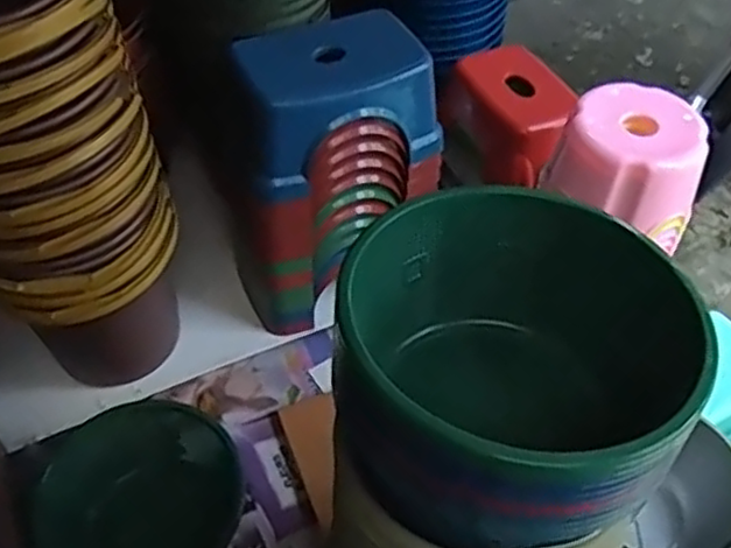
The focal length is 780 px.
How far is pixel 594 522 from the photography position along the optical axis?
1.804 feet

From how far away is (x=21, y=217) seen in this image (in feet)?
2.808

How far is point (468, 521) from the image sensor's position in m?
0.552

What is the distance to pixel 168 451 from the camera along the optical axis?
1124mm

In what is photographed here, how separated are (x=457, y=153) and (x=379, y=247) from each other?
84.0 cm

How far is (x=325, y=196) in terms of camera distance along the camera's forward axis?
1064 mm

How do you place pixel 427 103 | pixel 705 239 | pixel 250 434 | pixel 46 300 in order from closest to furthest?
1. pixel 46 300
2. pixel 427 103
3. pixel 250 434
4. pixel 705 239

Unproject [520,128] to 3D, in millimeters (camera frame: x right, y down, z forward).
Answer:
(245, -229, 1228)

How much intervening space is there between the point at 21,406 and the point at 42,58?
0.552 m

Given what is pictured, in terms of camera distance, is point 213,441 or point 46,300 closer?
point 46,300

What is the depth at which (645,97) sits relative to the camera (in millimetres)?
1021

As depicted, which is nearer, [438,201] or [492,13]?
[438,201]

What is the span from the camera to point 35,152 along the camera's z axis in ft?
2.660

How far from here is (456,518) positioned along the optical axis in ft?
1.820

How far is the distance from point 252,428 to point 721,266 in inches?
53.29

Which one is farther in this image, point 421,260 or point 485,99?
point 485,99

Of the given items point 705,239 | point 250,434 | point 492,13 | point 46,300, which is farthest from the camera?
point 705,239

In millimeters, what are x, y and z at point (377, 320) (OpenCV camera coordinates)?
(10, 38, 657)

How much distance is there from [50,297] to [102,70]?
0.943 ft

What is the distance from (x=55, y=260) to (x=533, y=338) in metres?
0.564

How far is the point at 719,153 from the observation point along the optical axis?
1780mm

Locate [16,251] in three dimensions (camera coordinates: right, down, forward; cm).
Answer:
(-39.0, -2.6, 88.4)

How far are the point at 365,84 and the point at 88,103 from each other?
1.127 feet
